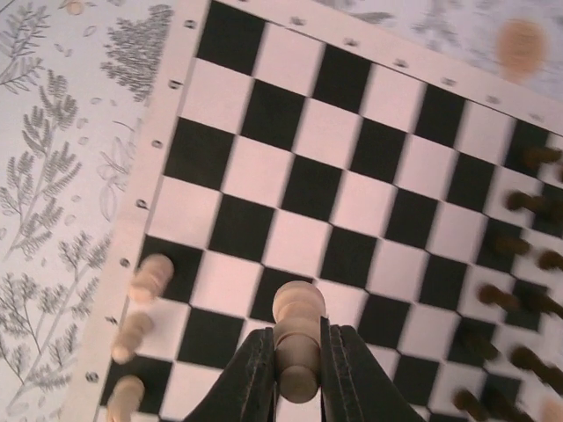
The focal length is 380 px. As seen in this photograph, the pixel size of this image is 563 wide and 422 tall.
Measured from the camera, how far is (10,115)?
0.220 m

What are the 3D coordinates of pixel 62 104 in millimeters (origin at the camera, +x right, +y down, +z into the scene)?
(-128, -62, 224)

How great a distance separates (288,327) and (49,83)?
0.212 meters

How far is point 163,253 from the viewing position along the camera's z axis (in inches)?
9.26

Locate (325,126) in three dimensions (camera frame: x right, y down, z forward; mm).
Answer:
(29, -55, 246)

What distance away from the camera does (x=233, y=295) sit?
244 millimetres

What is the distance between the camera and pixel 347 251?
0.831ft

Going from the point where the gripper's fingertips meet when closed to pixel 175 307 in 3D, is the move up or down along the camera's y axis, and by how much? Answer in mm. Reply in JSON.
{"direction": "down", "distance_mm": 26}

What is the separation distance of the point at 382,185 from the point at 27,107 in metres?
0.221

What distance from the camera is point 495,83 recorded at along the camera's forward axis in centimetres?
26.2

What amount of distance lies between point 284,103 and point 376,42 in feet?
0.246

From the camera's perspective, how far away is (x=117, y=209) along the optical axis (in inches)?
9.13

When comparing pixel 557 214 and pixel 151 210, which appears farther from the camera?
pixel 557 214

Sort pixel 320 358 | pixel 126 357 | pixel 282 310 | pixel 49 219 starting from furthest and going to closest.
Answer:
pixel 49 219
pixel 126 357
pixel 282 310
pixel 320 358

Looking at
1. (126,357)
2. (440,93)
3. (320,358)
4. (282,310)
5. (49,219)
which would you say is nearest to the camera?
(320,358)

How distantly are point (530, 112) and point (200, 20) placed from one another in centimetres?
23.8

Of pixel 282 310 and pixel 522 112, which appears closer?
pixel 282 310

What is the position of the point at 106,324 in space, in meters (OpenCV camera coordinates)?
(-0.107, 0.070, 0.233)

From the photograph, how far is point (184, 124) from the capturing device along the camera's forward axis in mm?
233

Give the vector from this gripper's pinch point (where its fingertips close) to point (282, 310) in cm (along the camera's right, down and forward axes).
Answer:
(-0.5, -0.5, 1.7)

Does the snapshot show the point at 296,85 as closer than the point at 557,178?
Yes

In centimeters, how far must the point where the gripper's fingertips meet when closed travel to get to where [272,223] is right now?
15.2

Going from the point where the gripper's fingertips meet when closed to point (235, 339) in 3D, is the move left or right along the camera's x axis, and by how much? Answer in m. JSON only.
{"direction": "left", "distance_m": 0.036}

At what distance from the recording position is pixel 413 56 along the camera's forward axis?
9.92 inches

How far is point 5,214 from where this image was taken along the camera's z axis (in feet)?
0.731

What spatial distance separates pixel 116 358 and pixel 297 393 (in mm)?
147

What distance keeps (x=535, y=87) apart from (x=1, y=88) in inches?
13.73
